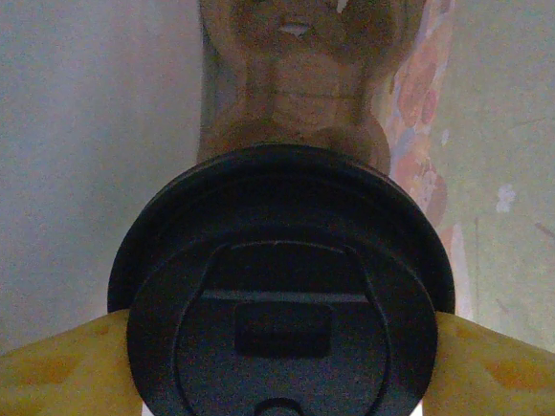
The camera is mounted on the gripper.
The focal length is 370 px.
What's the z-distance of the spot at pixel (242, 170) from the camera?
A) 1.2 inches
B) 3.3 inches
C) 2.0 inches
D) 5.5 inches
B) 3.3 inches
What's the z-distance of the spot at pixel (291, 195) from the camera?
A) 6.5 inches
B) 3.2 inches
B) 3.2 inches
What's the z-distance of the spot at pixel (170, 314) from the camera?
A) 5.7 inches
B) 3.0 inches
B) 3.0 inches
